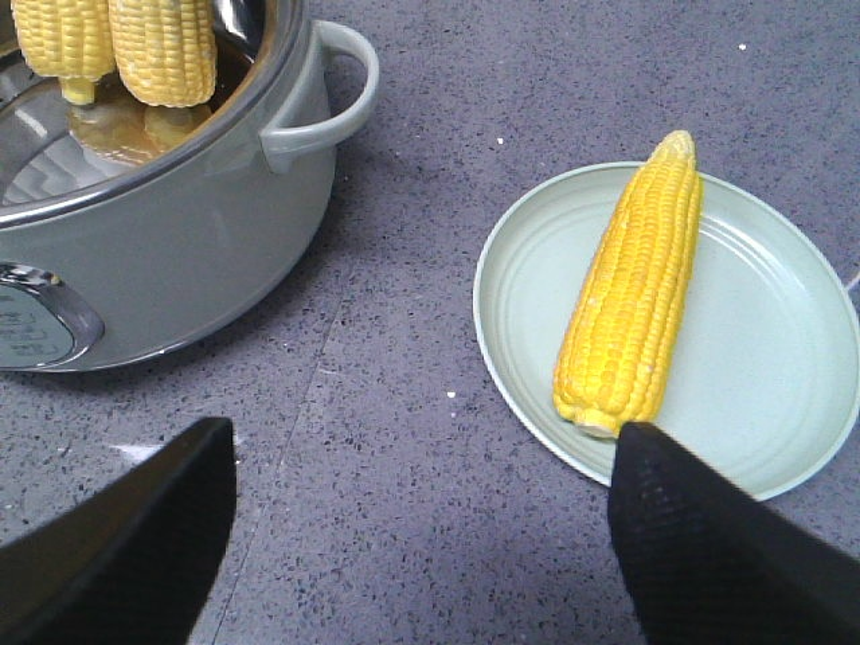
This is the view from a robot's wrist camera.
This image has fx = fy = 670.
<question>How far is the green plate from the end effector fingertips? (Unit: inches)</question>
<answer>10.9 inches</answer>
